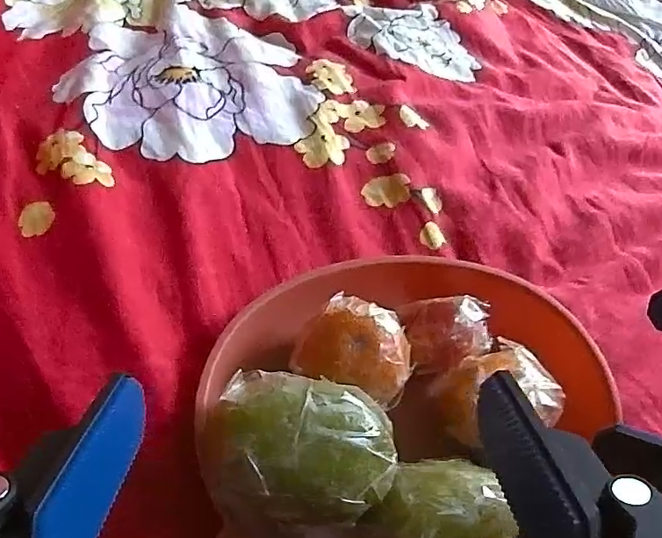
> Compute the depth of point (372, 38) in camera coordinates. Answer in a sentence.
Its depth is about 346 millimetres.
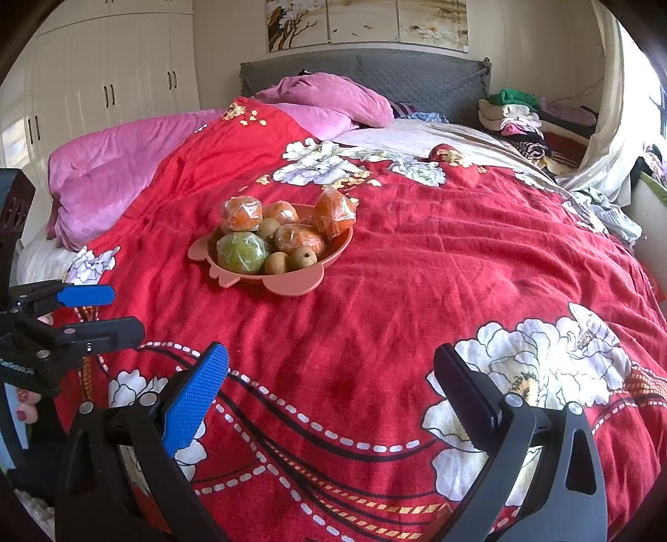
> Compute the depth of point (524, 252) in camera coordinates. Answer in a sentence.
Its depth is about 203 millimetres.
